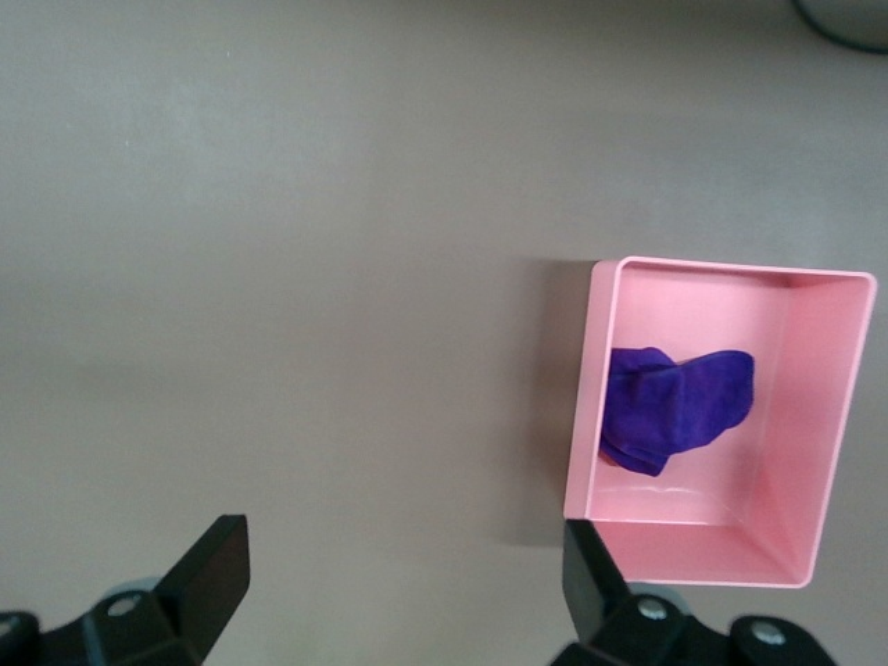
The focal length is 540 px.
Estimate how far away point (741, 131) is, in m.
0.550
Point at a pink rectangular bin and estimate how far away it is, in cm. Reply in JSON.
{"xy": [731, 514], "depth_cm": 63.2}
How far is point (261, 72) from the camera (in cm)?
52.3
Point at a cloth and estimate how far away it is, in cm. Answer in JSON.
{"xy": [668, 408], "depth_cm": 54.8}
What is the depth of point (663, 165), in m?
0.554
